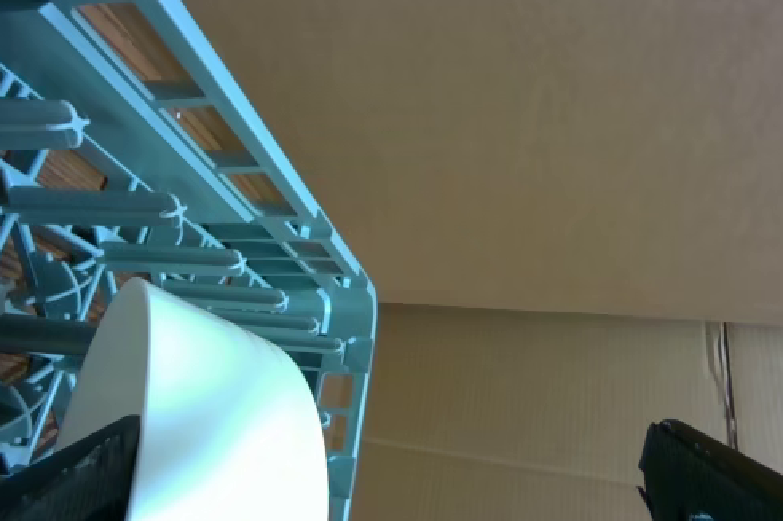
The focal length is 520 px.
The gripper's vertical error to the dish rack seen at (110, 93), expressed in its own frame, is 44 millimetres up.
The axial distance from the jaws to the dish rack seen at (110, 93) is 146 millimetres.
From the hand's current position, the dish rack seen at (110, 93) is to the left.
